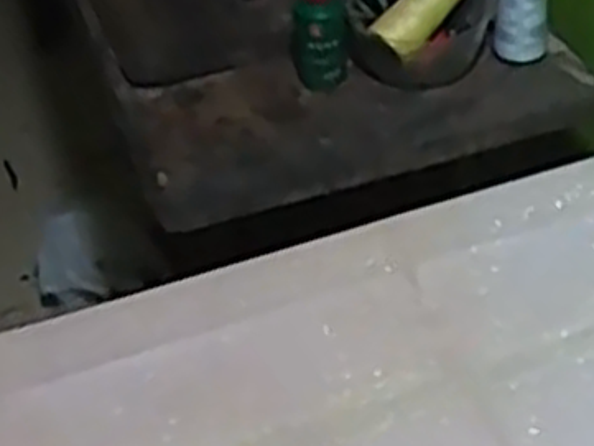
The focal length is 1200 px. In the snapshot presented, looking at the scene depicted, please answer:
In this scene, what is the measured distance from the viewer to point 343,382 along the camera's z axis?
76.6cm

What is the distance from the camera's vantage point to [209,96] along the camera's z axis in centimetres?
104.2

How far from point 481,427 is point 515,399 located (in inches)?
1.26

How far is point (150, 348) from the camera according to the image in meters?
0.81

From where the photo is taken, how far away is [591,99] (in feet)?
3.39

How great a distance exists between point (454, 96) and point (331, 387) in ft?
1.13

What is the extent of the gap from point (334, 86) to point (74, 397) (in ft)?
1.25

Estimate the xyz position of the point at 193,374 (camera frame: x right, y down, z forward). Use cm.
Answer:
(-6.7, 9.8, 78.7)

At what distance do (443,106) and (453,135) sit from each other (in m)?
0.03

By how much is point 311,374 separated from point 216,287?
113 millimetres

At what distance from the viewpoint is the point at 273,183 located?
946mm

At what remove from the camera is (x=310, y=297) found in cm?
82.2

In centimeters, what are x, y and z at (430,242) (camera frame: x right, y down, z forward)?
(9.5, 1.4, 85.2)

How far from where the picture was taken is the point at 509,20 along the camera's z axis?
1021 millimetres

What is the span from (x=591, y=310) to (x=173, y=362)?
28.0 centimetres

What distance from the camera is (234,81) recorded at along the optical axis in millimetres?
1057

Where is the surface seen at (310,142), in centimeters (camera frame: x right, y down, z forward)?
(1.1, -6.6, 97.6)

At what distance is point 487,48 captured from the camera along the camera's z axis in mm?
1036
